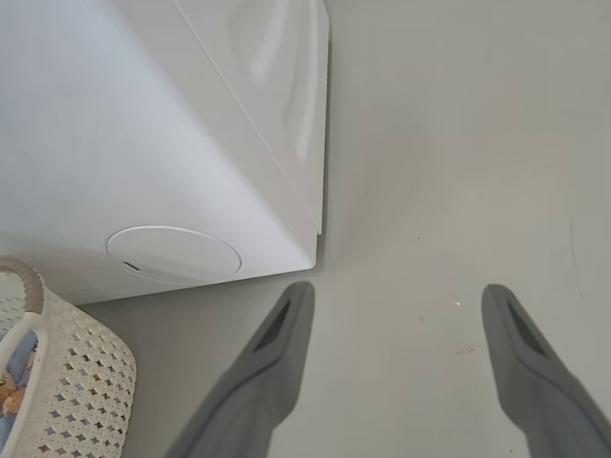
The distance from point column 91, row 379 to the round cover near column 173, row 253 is 11.8 centimeters.
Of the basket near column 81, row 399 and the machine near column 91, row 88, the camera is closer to the machine.
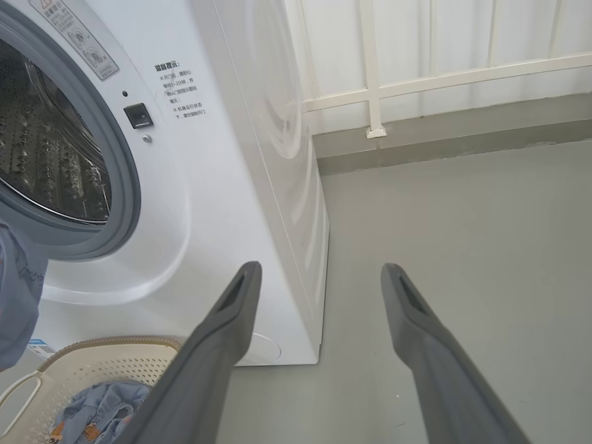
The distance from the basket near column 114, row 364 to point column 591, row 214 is 102.9 centimeters.
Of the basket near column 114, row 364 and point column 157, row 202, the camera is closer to point column 157, row 202.
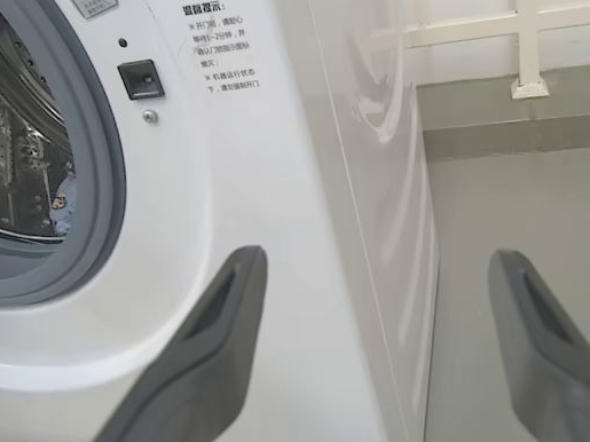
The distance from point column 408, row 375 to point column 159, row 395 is 48.6 centimeters.
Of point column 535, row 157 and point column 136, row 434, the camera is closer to point column 136, row 434.
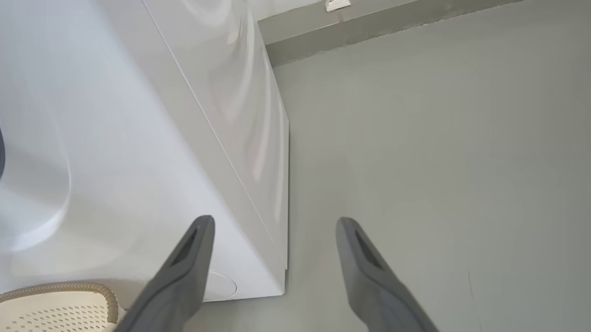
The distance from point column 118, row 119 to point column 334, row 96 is 59.6 centimeters.
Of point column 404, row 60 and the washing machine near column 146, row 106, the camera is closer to the washing machine near column 146, row 106.
